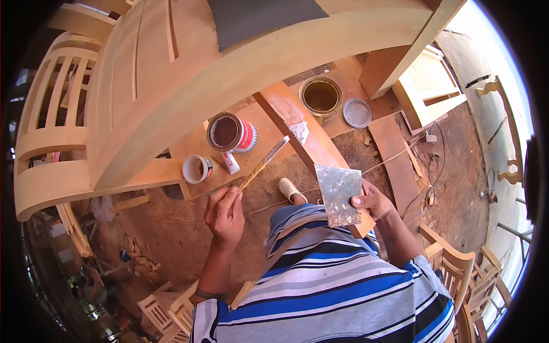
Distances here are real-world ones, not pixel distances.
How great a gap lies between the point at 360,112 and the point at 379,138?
2.501 feet

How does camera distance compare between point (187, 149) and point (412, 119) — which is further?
point (187, 149)

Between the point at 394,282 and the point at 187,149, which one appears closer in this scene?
the point at 394,282

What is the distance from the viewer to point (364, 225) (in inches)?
10.77

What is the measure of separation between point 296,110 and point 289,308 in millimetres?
299

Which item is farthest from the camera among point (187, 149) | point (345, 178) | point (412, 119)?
point (187, 149)

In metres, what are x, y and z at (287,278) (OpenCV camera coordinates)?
(0.027, 0.147, 0.229)

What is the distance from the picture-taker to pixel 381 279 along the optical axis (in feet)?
0.547

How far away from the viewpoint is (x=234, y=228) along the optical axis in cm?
30.5

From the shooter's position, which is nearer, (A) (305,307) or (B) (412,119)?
(A) (305,307)

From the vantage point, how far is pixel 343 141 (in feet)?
3.759

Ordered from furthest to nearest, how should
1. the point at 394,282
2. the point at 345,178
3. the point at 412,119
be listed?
the point at 412,119
the point at 345,178
the point at 394,282

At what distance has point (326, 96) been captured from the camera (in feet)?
1.617

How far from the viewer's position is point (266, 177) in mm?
1330

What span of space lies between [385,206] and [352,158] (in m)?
0.980

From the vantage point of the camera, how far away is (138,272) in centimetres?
204.2

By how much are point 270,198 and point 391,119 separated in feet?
3.605

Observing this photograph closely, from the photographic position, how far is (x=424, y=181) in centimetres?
100.3

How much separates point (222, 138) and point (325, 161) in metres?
0.316

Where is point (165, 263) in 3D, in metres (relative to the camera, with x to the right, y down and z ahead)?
(-1.370, 1.118, 1.825)

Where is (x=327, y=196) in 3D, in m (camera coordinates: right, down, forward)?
(0.088, 0.027, 0.260)

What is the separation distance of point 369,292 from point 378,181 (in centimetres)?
120.9

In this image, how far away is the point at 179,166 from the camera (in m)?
0.554
